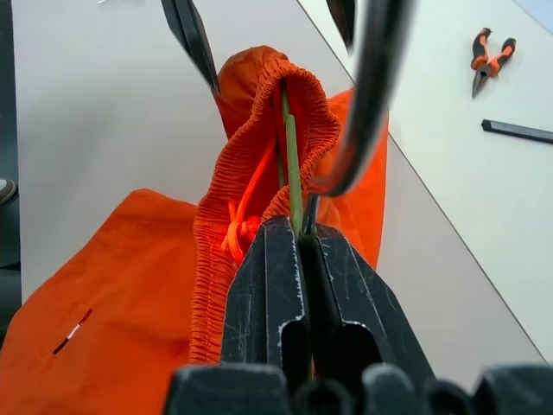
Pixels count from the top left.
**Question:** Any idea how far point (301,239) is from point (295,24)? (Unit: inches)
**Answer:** 19.6

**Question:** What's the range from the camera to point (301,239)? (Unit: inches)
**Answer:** 3.3

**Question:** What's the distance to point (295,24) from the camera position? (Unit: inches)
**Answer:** 19.7

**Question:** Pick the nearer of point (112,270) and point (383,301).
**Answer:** point (383,301)

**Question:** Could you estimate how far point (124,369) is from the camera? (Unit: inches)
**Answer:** 9.4

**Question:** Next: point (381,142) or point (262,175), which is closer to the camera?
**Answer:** point (262,175)

